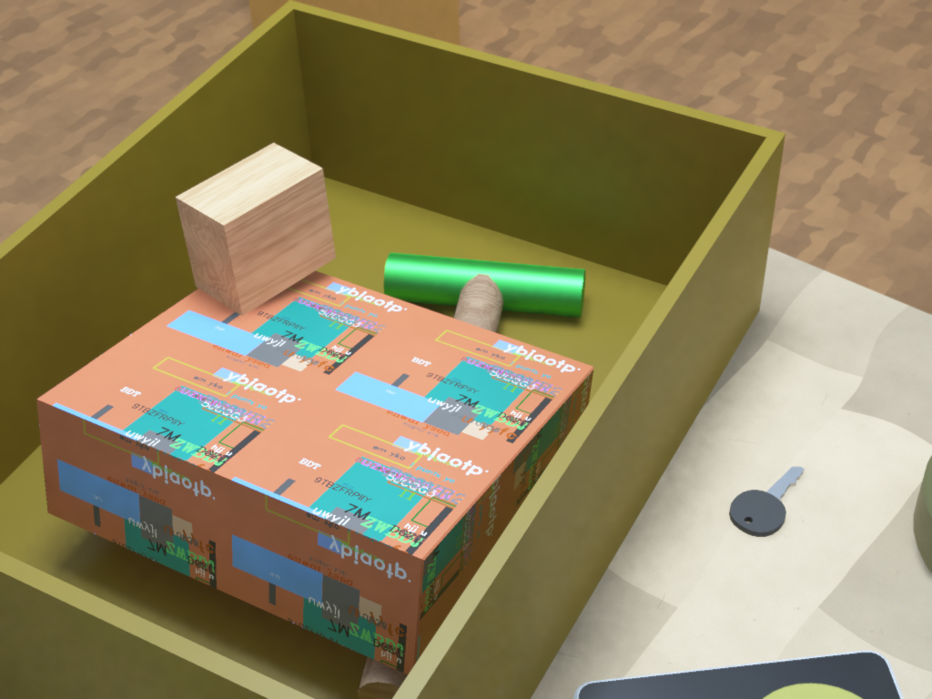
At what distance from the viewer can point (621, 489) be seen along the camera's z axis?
68.2cm

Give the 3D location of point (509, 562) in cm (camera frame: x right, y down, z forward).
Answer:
(1.6, 8.1, 56.3)

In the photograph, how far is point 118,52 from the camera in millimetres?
2527

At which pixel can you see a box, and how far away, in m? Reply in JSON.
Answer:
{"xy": [312, 453], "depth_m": 0.638}

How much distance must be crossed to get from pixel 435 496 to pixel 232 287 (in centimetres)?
16.8

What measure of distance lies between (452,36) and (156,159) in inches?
60.98

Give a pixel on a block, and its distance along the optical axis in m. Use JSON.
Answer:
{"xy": [257, 227], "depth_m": 0.709}

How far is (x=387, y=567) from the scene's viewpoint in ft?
1.959

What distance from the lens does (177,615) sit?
0.689 m

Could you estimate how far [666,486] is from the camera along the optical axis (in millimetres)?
743

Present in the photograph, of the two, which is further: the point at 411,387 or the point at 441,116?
the point at 441,116

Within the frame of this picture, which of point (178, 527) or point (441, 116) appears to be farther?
point (441, 116)

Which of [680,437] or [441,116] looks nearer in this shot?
[680,437]

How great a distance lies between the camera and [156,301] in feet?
2.703

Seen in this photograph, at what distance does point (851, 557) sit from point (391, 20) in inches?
67.12

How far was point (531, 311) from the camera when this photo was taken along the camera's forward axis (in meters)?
0.825

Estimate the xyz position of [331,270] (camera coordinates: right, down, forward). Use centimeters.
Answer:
(-7.8, -4.6, 86.6)

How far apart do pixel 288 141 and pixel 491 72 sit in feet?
0.488

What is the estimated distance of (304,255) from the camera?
741mm
